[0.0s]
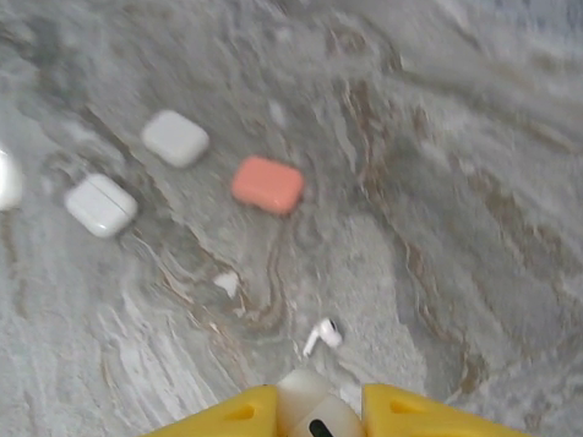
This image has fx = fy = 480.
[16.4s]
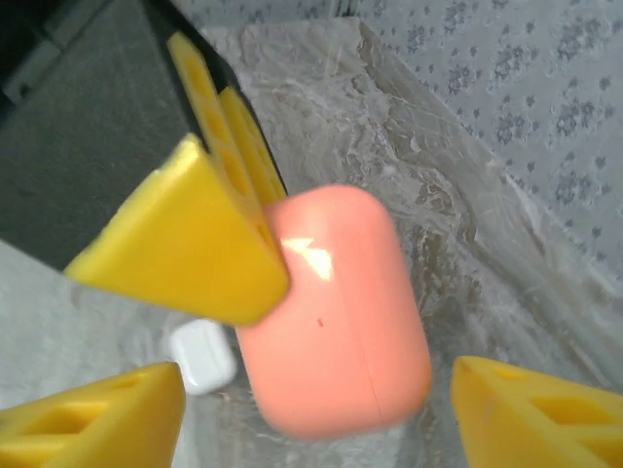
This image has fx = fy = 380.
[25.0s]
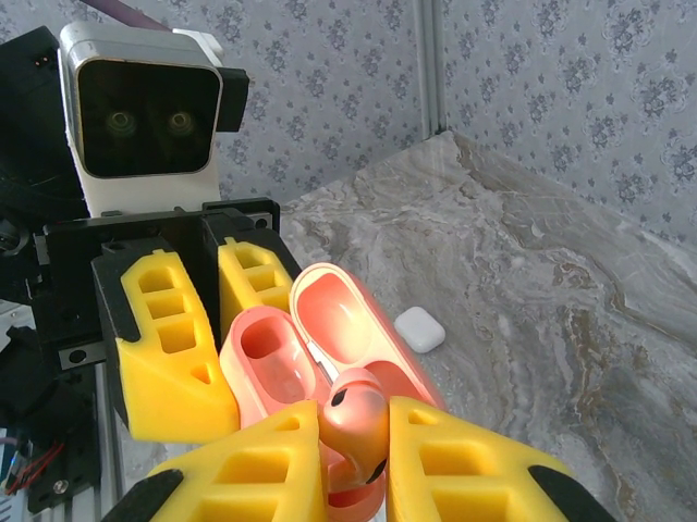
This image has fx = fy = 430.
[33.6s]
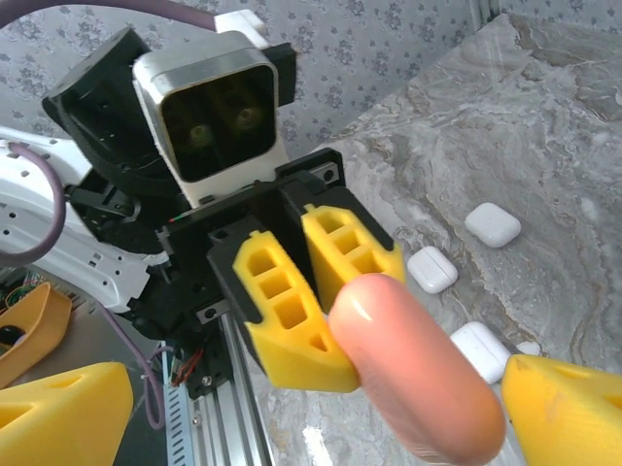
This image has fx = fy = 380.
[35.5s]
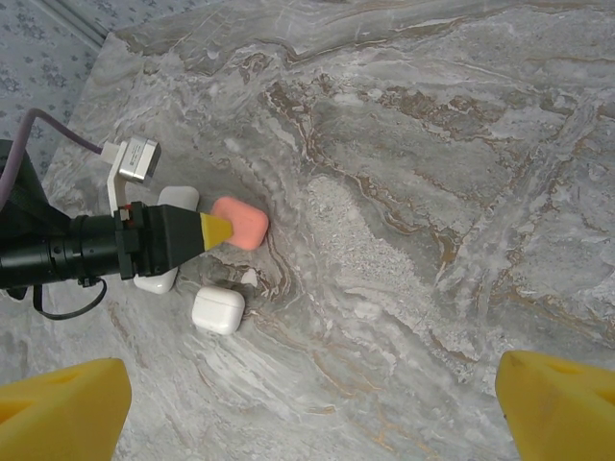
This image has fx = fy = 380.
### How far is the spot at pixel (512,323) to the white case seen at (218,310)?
10.3 inches.

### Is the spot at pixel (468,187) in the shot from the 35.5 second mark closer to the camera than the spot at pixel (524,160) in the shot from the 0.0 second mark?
Yep.

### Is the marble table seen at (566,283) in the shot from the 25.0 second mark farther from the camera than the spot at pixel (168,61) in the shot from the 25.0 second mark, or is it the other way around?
The marble table seen at (566,283) in the shot from the 25.0 second mark.

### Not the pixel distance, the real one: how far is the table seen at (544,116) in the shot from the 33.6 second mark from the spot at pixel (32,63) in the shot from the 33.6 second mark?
29.6 inches.

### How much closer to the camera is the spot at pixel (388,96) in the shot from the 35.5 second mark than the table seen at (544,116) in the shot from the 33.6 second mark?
5.4 inches.

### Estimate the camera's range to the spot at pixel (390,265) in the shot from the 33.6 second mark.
5.6 inches.

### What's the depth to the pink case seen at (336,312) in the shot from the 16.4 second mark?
3.3 inches.

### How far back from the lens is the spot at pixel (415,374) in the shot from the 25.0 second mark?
4.0 inches.

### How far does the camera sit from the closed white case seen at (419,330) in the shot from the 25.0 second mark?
19.5 inches.

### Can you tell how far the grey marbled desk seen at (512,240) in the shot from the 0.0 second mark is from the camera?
15.3 inches.

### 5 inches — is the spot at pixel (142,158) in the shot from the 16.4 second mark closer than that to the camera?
Yep.

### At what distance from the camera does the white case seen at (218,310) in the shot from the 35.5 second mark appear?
14.8 inches.

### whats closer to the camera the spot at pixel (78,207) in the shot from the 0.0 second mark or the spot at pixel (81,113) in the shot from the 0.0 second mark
The spot at pixel (78,207) in the shot from the 0.0 second mark.

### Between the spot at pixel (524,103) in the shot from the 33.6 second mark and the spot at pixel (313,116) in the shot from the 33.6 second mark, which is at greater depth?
The spot at pixel (313,116) in the shot from the 33.6 second mark.

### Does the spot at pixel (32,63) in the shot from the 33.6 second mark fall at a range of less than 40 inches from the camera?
Yep.

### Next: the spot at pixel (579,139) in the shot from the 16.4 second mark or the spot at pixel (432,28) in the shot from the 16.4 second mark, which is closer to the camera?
The spot at pixel (579,139) in the shot from the 16.4 second mark.

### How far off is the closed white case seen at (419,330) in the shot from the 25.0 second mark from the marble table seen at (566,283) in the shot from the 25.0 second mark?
7.9 inches.

